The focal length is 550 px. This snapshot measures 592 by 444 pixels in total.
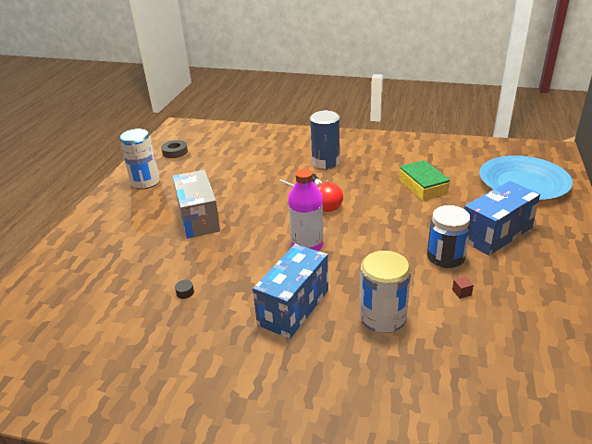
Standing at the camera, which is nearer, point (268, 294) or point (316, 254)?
point (268, 294)

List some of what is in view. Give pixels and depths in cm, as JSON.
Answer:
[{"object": "box", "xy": [291, 290], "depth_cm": 81.4}, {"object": "cap", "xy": [184, 289], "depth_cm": 92.6}, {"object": "plate", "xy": [527, 175], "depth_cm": 119.8}]

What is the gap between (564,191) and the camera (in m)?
1.108

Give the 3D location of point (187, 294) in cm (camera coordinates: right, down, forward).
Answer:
(-18.5, 12.3, 92.7)

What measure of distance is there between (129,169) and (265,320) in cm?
55.5

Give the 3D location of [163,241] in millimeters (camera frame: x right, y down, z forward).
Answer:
(-260, 39, 1069)

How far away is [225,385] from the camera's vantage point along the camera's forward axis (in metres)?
0.776

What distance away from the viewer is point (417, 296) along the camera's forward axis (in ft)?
2.973

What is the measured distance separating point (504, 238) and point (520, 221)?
4.6 cm

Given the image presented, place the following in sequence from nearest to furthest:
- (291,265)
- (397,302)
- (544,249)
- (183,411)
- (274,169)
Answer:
(183,411), (397,302), (291,265), (544,249), (274,169)

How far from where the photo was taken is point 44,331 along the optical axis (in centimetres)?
88.2

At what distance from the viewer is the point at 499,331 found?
83.3 centimetres

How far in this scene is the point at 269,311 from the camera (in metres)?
0.831

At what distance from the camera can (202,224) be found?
1.065 metres

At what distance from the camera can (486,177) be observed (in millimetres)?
1178

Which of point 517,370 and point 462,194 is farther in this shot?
point 462,194

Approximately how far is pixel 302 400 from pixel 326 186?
0.477 meters

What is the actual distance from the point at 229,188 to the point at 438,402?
0.677 meters
